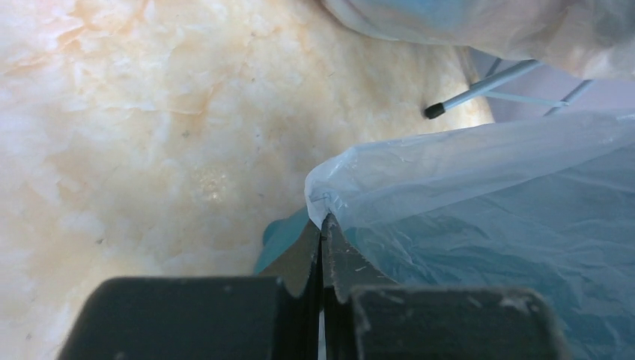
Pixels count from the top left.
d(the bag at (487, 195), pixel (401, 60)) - 30.8 centimeters
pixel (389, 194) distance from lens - 21.3 centimeters
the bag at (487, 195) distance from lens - 22.3 centimeters
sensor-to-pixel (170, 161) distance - 25.7 centimeters
